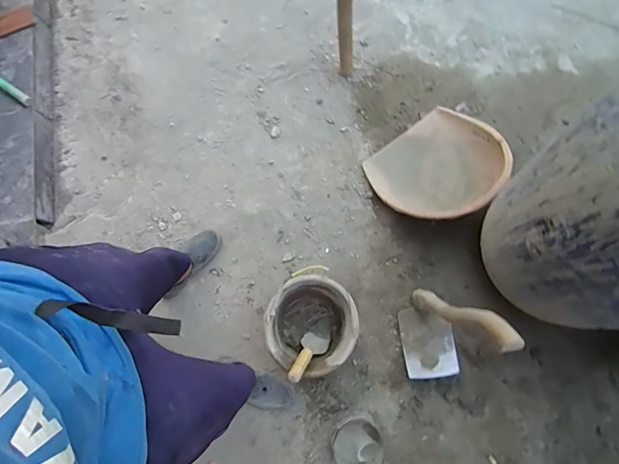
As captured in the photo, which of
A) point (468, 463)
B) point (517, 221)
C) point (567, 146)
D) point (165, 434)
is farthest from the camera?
point (468, 463)

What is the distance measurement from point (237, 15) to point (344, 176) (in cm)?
82.5

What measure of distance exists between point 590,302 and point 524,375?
0.62m

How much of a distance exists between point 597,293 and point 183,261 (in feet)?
2.98

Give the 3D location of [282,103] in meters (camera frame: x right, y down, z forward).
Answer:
(-0.104, -0.500, 1.612)

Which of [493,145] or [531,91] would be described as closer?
[493,145]

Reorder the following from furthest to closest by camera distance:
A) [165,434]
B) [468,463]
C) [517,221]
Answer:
[468,463]
[517,221]
[165,434]

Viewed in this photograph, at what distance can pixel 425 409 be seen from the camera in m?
1.36

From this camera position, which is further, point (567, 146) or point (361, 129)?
point (361, 129)

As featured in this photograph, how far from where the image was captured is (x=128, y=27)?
65.11 inches

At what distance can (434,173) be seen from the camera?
1.50 metres

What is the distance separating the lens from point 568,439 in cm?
139.3

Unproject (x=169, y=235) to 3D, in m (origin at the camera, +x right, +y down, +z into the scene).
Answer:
(-0.498, 0.011, 1.470)

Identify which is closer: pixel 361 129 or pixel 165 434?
pixel 165 434

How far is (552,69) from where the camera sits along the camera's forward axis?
1614 mm

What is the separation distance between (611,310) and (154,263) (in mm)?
949

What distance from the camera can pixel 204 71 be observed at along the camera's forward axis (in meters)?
1.62

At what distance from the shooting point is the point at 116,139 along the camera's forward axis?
155.6cm

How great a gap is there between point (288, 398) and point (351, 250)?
0.53 m

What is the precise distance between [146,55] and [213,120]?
385 millimetres

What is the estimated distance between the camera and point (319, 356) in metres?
1.29

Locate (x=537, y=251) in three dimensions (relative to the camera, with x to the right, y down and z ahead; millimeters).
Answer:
(516, 45, 937)

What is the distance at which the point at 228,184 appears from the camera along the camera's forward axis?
151.6cm
